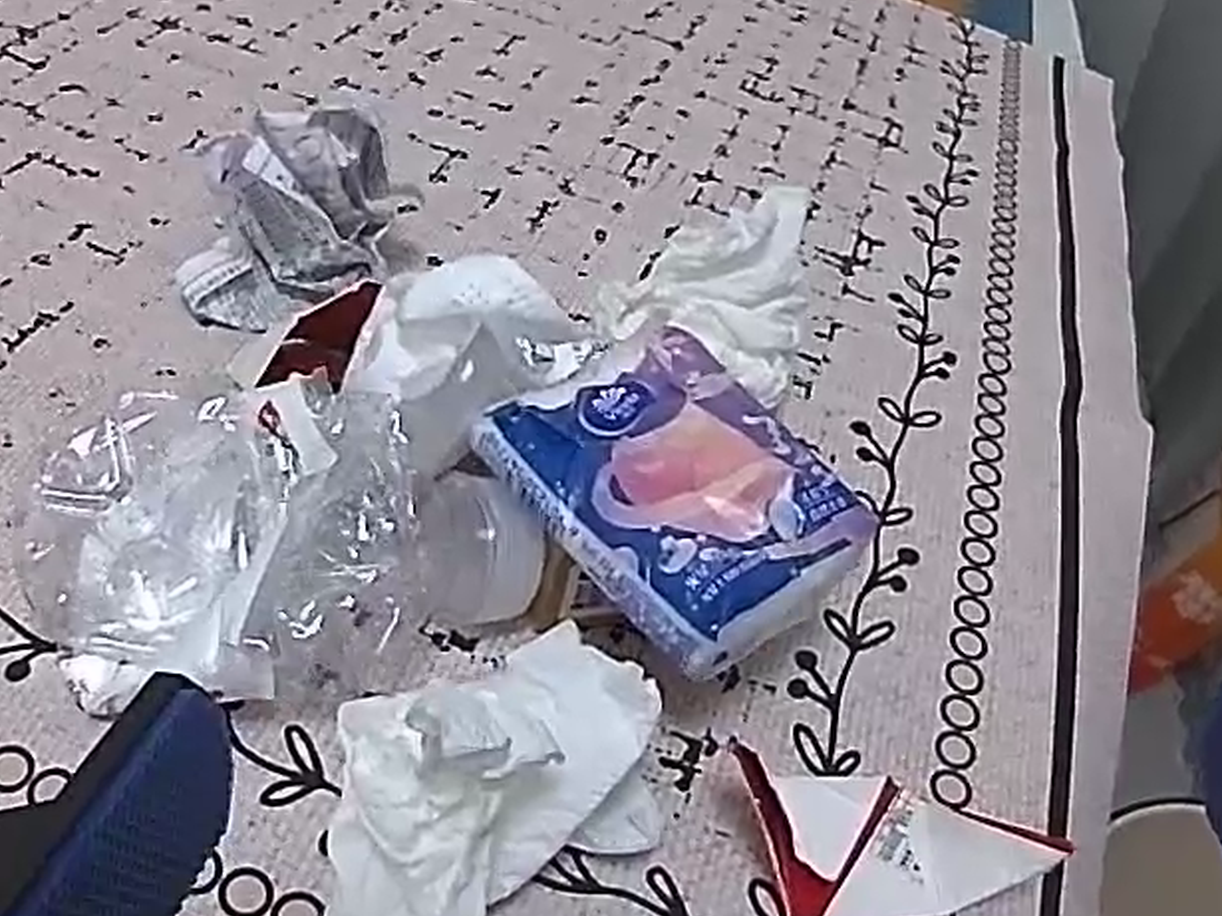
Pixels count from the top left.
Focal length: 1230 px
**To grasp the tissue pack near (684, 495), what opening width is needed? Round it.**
around 7 cm

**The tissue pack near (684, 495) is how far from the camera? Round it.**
around 24 cm

